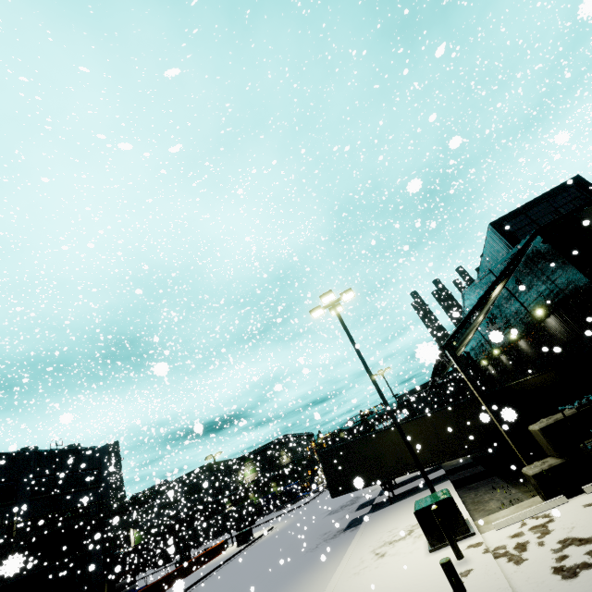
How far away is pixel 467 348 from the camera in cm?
3150

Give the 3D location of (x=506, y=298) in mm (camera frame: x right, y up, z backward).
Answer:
(12986, -143, -18266)

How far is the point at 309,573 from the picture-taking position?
13.3 meters

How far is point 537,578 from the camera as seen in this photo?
6031 mm

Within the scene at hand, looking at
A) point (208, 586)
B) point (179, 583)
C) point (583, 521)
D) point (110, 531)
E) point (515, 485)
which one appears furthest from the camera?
point (110, 531)

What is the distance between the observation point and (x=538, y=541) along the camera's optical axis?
7297mm

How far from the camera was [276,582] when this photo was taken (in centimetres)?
1436

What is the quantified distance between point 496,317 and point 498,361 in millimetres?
6511

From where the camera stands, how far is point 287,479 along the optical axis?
73.2 m

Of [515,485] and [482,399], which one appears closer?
[482,399]

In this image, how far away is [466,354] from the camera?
32.7m

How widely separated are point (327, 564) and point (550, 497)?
9.76 metres

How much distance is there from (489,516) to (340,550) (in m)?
7.82

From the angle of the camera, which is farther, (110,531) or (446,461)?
(110,531)

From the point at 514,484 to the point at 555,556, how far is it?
9.31 metres

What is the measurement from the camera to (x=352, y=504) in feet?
85.8

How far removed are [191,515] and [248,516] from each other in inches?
1139

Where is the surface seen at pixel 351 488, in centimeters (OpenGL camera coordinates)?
(347, -1218, -1869)

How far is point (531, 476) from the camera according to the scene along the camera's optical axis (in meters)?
9.30

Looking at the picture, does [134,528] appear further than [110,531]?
Yes

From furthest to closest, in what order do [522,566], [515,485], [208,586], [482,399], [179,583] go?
[208,586] > [515,485] > [482,399] > [522,566] > [179,583]

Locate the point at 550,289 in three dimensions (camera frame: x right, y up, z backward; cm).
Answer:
(1202, 33, -1396)

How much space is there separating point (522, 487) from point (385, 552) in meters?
7.28
